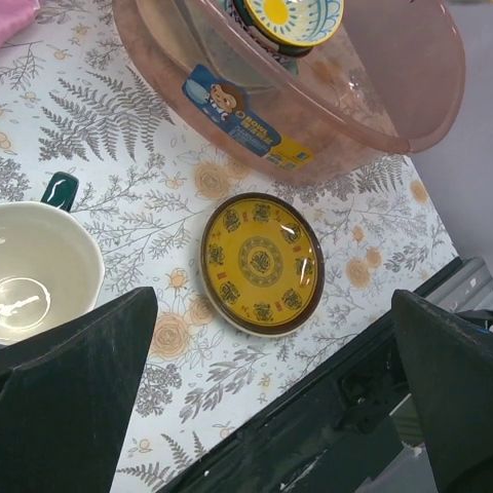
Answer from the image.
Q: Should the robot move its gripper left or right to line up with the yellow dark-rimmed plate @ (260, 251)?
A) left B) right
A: A
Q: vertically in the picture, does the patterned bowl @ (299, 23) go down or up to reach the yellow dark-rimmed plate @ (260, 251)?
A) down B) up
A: A
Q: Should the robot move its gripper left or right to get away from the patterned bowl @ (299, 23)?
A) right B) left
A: B
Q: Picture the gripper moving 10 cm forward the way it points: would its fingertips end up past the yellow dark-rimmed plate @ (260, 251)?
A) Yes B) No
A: B
